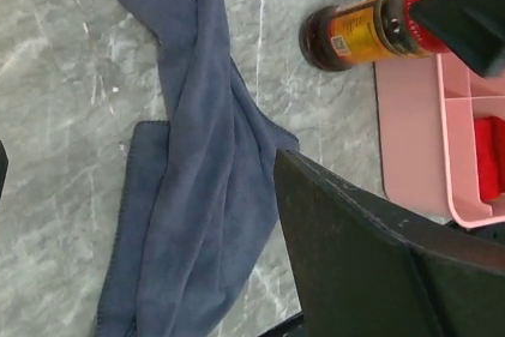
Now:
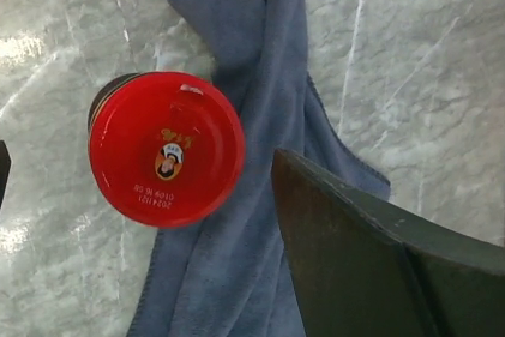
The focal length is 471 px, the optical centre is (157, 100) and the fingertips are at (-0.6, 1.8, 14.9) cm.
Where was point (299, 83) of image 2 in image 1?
[225, 63]
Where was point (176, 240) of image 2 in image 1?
[140, 198]
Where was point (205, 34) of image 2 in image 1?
[151, 25]
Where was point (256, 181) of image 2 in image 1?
[201, 140]
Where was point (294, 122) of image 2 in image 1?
[224, 93]
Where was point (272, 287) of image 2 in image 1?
[220, 232]
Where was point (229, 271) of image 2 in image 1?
[186, 219]
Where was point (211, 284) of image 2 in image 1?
[172, 232]
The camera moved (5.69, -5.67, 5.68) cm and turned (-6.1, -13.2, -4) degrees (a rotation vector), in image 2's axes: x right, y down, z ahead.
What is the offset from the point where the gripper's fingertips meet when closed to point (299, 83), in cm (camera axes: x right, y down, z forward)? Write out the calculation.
In image 1: (225, 63)
Lens distortion: small
Corrected for the turn = (225, 63) rotated by (6.1, 13.2, 4) degrees = (348, 17)
Disparity in y = 17 - 83 = -66 px
Pixels from centre = 17 - 100 = -83 px
Depth = (focal length × move down - pixels from centre × move ahead) / disparity = (471 × (-5.67) - (-83) × 5.68) / (-66) = (-2670.57 - (-471.44)) / (-66) = -2199.13 / (-66) = 33.3 cm
Right of the camera = (x - centre x) × depth / focal length = (299 - 157) × 33.3 / 471 = 10.0 cm
Down from the camera = (y - centre y) × depth / focal length = (83 - 100) × 33.3 / 471 = -1.2 cm
Offset = (right, down, depth) - fingertips = (10.0, -1.2, 33.3) - (-0.6, 1.8, 14.9) = (10.6, -3.0, 18.4) cm
If I closed now, would that point be between the fingertips? no
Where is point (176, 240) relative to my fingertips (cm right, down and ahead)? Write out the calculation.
In image 1: (140, 198)
Lens distortion: small
Corrected for the turn = (140, 198) rotated by (6.1, 13.2, 4) degrees = (244, 150)
Disparity in y = 150 - 240 = -90 px
Pixels from centre = 150 - 100 = 50 px
Depth = (focal length × move down - pixels from centre × move ahead) / disparity = (471 × (-5.67) - 50 × 5.68) / (-90) = (-2670.57 - 284) / (-90) = -2954.57 / (-90) = 32.8 cm
Right of the camera = (x - centre x) × depth / focal length = (176 - 157) × 32.8 / 471 = 1.3 cm
Down from the camera = (y - centre y) × depth / focal length = (240 - 100) × 32.8 / 471 = 9.7 cm
Offset = (right, down, depth) - fingertips = (1.3, 9.7, 32.8) - (-0.6, 1.8, 14.9) = (1.9, 7.9, 17.9) cm
If I closed now, would that point be between the fingertips? no
